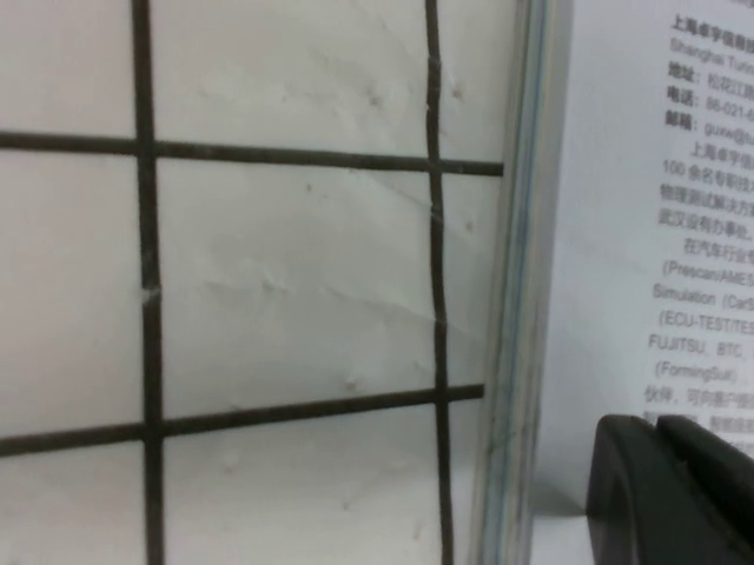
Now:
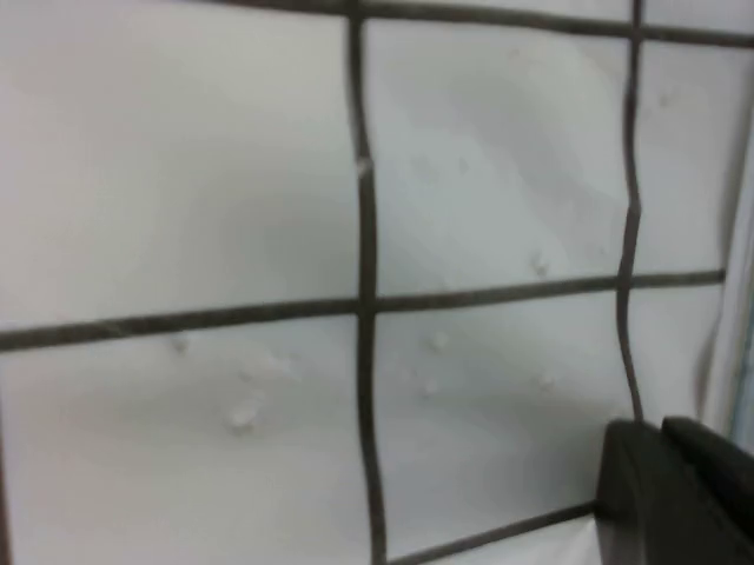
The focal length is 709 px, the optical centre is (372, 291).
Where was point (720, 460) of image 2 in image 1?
on the gripper
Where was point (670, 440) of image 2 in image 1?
on the gripper
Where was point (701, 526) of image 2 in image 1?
on the gripper
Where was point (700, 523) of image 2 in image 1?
on the gripper
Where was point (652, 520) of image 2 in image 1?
on the gripper
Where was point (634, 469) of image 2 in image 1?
on the gripper
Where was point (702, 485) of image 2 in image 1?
on the gripper
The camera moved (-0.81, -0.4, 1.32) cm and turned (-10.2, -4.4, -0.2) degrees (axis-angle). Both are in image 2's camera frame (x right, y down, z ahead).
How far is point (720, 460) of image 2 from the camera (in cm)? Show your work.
In image 1: it moves with the camera, so can't triangulate
Estimated depth ~ 9.5 cm
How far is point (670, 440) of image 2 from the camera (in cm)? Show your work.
In image 1: it moves with the camera, so can't triangulate
Estimated depth ~ 10.3 cm
